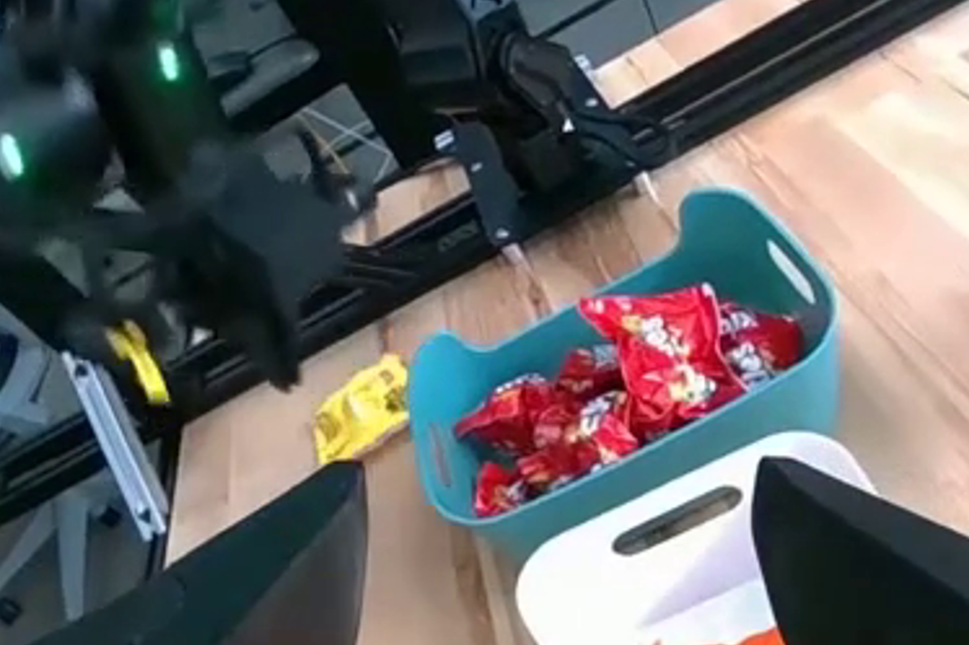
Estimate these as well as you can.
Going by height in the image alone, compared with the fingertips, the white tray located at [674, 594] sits lower.
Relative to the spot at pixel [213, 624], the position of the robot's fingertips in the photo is higher.
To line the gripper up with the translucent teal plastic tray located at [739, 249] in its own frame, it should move 11.9 centimeters right and 5.1 centimeters down.
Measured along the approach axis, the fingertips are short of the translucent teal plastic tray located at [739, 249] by 34.1 centimeters.
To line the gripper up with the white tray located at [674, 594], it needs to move 6.8 centimeters right.
